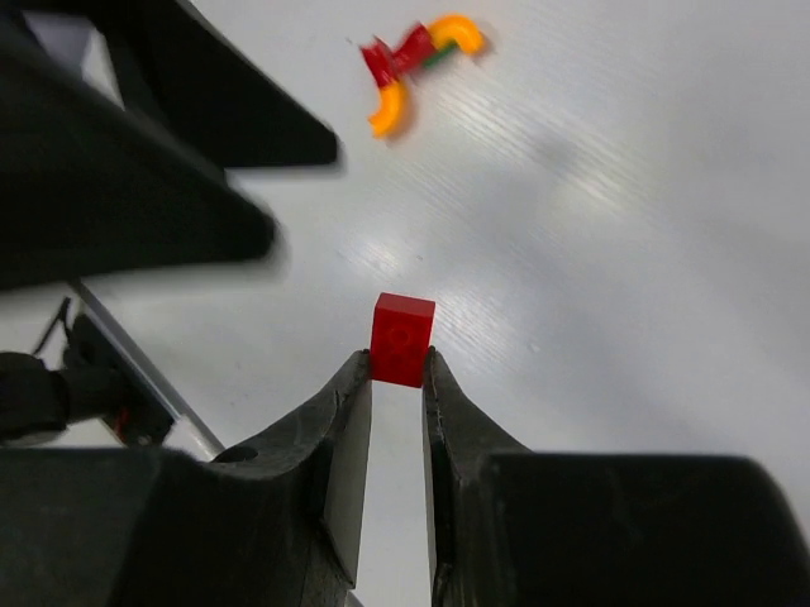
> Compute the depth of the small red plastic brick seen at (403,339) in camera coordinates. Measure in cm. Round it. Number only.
14
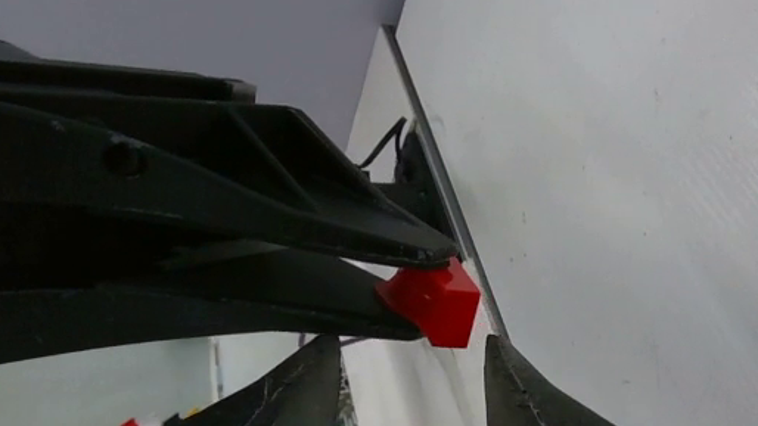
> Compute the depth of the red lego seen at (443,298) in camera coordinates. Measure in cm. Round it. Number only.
14
